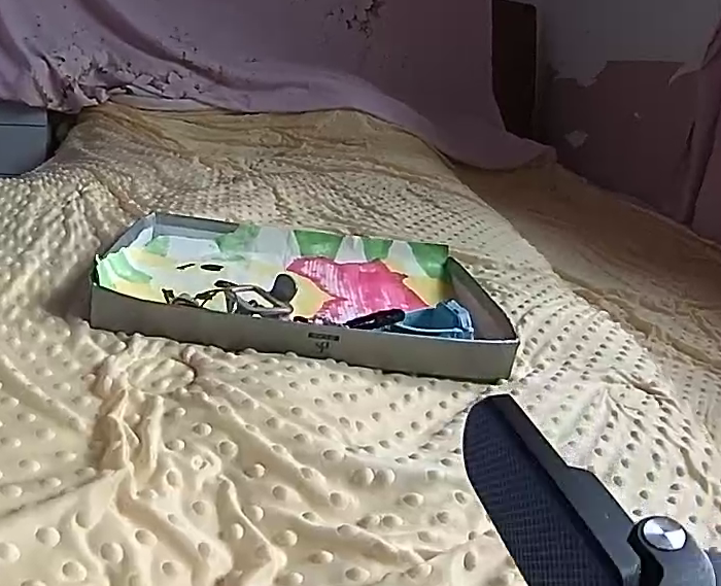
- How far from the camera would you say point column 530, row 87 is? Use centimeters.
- 202.7 centimeters
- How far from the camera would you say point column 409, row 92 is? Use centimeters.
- 189.0 centimeters
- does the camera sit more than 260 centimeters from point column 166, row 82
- no
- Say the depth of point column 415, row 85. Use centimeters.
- 189.3 centimeters
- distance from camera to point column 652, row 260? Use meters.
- 1.149 meters
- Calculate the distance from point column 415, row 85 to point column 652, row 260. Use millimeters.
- 1020 millimeters
